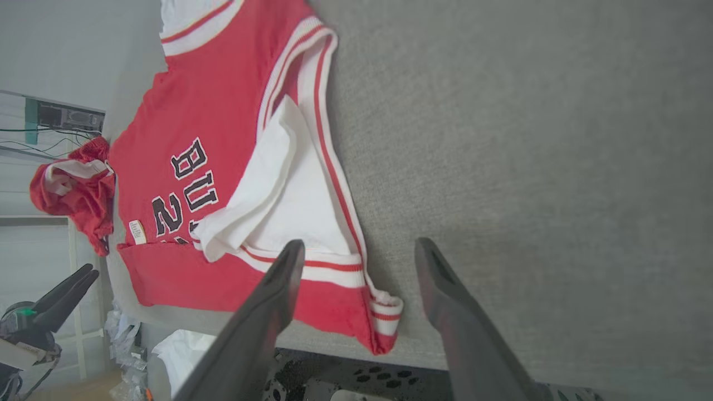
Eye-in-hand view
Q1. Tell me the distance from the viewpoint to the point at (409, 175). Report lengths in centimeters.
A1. The point at (409, 175) sits about 12.1 cm away.

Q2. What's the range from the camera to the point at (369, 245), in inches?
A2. Roughly 5.4 in from the viewpoint.

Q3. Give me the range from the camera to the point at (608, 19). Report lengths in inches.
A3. 3.1 in from the camera.

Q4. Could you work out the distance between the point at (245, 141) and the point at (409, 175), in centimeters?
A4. Close to 12.0 cm.

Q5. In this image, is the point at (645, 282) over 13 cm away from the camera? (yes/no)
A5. no

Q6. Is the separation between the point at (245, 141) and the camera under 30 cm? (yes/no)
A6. yes

